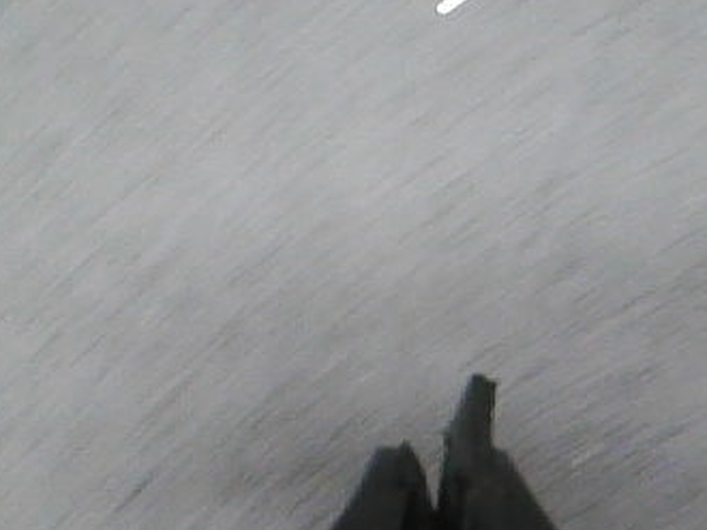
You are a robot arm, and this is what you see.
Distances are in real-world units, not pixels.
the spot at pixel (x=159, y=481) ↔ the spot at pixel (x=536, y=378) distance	12.8 cm
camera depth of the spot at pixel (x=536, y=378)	34.4 cm
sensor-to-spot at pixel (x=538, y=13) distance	38.5 cm
